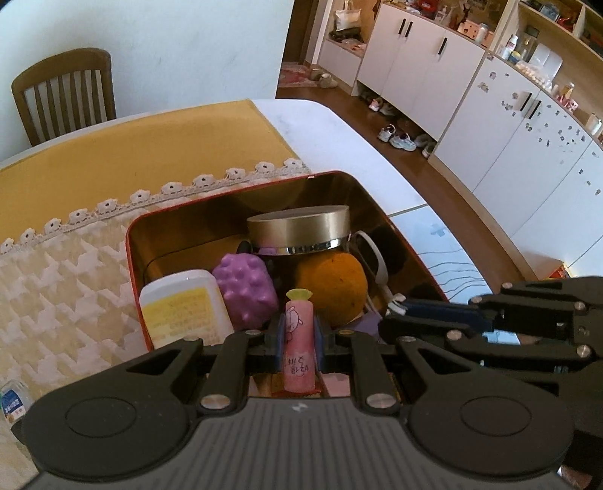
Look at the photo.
how far away is point <249, 35> from the camera in this shot
=> Somewhere near 844 millimeters.
how far away is the red tin box at <132, 241> from the camera in this shot
=> Somewhere near 160 millimeters.
how far away is point <230, 99> from the camera in this shot
=> Somewhere near 1057 millimeters.
how far away is the purple knobbly ball at <245, 288> from the camera in this shot
=> Somewhere near 164 millimeters.
how far away is the gold-lidded jar at <299, 229> from the camera in this shot
=> Somewhere near 179 millimeters.
how far away is the yellow label at <184, 305> from the camera in this shot
=> Somewhere near 125 millimeters.
